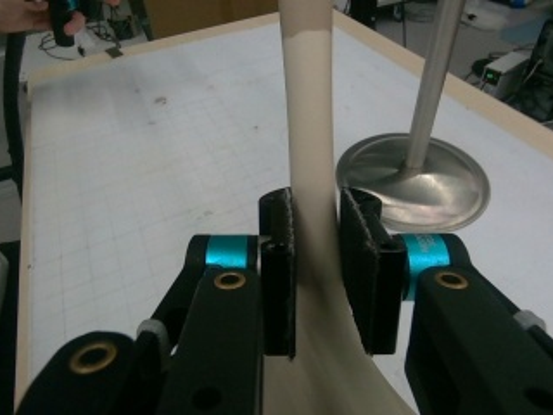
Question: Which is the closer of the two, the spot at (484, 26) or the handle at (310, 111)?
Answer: It's the handle at (310, 111).

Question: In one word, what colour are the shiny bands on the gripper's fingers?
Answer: Blue

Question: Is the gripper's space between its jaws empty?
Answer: No, it isn't.

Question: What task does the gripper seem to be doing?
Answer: It seems to be gripping or about to grip a pale upright object that flares out at the bottom.

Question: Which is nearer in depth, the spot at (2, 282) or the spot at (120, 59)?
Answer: The spot at (2, 282) is nearer the lens.

